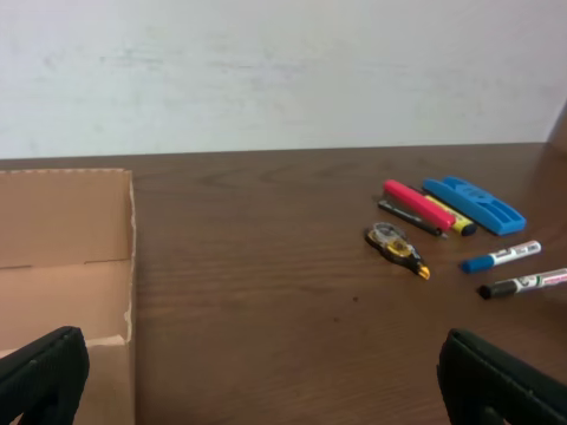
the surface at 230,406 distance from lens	26.4 centimeters
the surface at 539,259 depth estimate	49.8 centimeters
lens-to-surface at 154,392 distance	26.2 centimeters
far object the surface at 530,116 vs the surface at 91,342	the surface at 530,116
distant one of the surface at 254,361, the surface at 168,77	the surface at 168,77
